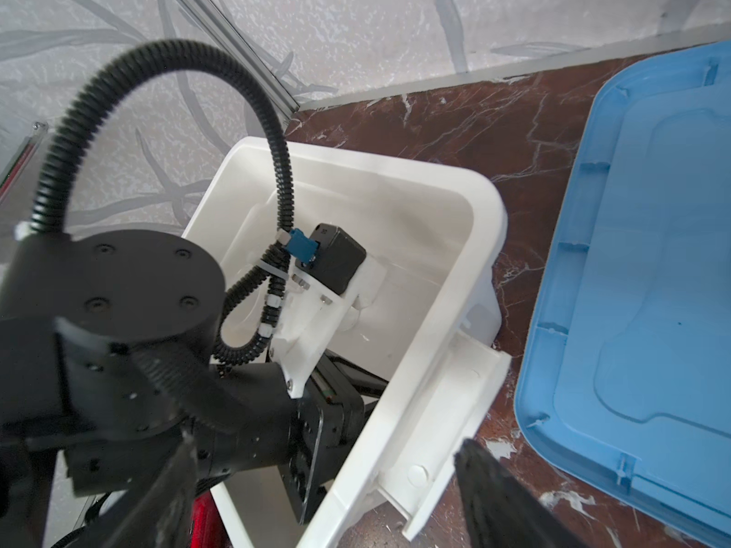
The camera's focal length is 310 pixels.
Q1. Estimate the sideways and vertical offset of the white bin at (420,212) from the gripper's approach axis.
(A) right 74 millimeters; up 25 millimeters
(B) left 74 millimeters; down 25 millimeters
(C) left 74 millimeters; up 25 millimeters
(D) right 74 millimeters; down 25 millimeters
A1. (A)

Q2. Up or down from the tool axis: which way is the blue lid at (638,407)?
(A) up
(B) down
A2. (B)

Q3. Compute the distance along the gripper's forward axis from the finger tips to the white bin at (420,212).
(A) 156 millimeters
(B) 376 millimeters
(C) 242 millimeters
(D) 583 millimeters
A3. (A)

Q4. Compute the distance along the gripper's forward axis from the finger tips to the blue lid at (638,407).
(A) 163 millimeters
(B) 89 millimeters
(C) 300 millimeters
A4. (B)

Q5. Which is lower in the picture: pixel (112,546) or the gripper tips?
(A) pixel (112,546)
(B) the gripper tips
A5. (A)

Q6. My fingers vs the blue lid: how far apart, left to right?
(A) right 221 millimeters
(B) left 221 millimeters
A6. (A)

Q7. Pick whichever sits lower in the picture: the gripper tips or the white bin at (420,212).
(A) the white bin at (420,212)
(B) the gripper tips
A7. (B)

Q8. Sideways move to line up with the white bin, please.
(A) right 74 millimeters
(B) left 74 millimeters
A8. (A)

